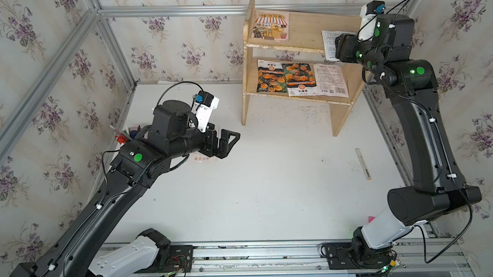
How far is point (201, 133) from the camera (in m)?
0.58
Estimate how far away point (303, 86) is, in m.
0.92
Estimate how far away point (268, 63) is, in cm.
99.1
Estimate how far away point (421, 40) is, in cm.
93.7
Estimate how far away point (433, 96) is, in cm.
44.9
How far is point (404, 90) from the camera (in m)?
0.45
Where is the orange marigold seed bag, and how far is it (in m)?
(300, 78), 0.946 m
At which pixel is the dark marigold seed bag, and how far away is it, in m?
(272, 77), 0.942 m
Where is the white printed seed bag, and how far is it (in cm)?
(330, 81), 93.1 cm
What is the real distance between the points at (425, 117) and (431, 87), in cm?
6.0
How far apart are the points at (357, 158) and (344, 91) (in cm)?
28.1
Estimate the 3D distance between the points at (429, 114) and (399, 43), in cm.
14.5
